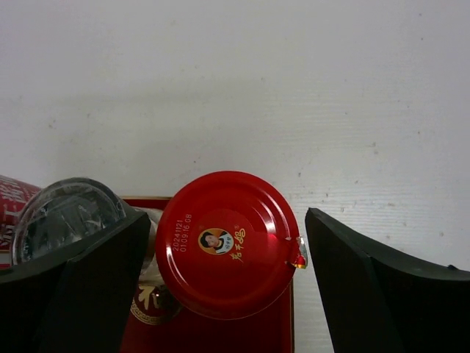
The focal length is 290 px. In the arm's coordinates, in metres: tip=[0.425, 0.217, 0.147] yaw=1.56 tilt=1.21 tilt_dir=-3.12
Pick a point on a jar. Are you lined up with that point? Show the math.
Jar: at (228, 243)
Spot straight below the gripper: (226, 216)
Error right in the picture ≈ 0.003 m
Error up in the picture ≈ -0.016 m
Picture right, in the arm's axes = (cos(yaw), sin(yaw)) = (cos(1.56), sin(1.56)) = (0.011, 1.000)
Picture up, in the arm's axes = (-sin(yaw), cos(yaw)) = (-1.000, 0.011)
Move = error right * picture right + error up * picture up = 0.003 * (0.011, 1.000) + (-0.016) * (-1.000, 0.011) = (0.016, 0.003) m
Target = tip + move = (0.425, 0.217) + (0.016, 0.003) = (0.441, 0.220) m
Length of the move = sqrt(0.016^2 + 0.003^2) = 0.016 m
Lined up (within 0.02 m)? 0.016 < 0.02, so yes
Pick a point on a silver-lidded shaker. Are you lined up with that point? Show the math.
Silver-lidded shaker: at (66, 213)
Spot straight below the gripper: (226, 216)
Error right in the picture ≈ -0.077 m
Error up in the picture ≈ 0.001 m
Picture right, in the arm's axes = (cos(yaw), sin(yaw)) = (cos(1.56), sin(1.56)) = (0.011, 1.000)
Picture up, in the arm's axes = (-sin(yaw), cos(yaw)) = (-1.000, 0.011)
Move = error right * picture right + error up * picture up = -0.077 * (0.011, 1.000) + 0.001 * (-1.000, 0.011) = (-0.002, -0.077) m
Target = tip + move = (0.425, 0.217) + (-0.002, -0.077) = (0.423, 0.140) m
Length of the move = sqrt((-0.002)^2 + (-0.077)^2) = 0.077 m
Lined up (within 0.02 m)? 0.077 >= 0.02, so no
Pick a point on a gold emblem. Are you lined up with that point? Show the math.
Gold emblem: at (150, 312)
Spot straight below the gripper: (226, 216)
Error right in the picture ≈ -0.085 m
Error up in the picture ≈ -0.057 m
Picture right, in the arm's axes = (cos(yaw), sin(yaw)) = (cos(1.56), sin(1.56)) = (0.011, 1.000)
Picture up, in the arm's axes = (-sin(yaw), cos(yaw)) = (-1.000, 0.011)
Move = error right * picture right + error up * picture up = -0.085 * (0.011, 1.000) + (-0.057) * (-1.000, 0.011) = (0.056, -0.086) m
Target = tip + move = (0.425, 0.217) + (0.056, -0.086) = (0.481, 0.131) m
Length of the move = sqrt(0.056^2 + (-0.086)^2) = 0.103 m
Lined up (within 0.02 m)? 0.103 >= 0.02, so no
